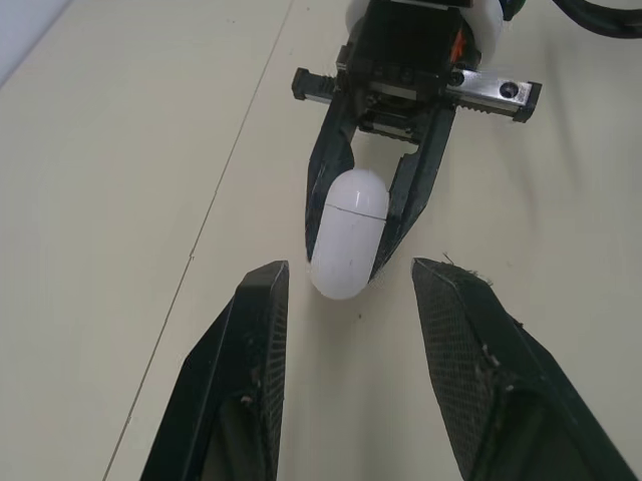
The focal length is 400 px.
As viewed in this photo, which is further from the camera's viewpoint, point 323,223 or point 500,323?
point 323,223

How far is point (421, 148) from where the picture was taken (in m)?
0.15

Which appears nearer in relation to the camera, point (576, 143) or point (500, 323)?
point (500, 323)

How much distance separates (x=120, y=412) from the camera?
0.25 meters

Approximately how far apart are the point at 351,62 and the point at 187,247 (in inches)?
7.99

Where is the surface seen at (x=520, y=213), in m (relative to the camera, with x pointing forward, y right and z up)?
(0.246, 0.124, 0.017)

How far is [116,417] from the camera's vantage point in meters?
0.25

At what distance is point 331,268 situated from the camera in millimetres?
128

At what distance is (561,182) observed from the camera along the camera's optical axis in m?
0.25

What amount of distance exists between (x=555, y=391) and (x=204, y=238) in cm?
27.0

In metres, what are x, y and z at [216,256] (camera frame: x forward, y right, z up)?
(0.287, -0.077, -0.011)

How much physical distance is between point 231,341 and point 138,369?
23.0cm

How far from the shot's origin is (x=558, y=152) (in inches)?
10.19

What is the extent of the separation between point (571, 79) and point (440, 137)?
208 millimetres

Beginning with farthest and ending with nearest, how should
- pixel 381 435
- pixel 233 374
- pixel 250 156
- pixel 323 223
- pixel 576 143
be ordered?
pixel 250 156 > pixel 576 143 > pixel 381 435 > pixel 323 223 > pixel 233 374

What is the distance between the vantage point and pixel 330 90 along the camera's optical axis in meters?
0.16

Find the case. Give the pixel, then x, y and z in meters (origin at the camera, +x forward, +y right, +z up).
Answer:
(346, 235), at (0.127, 0.008, 0.002)

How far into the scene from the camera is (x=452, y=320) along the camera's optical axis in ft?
0.24
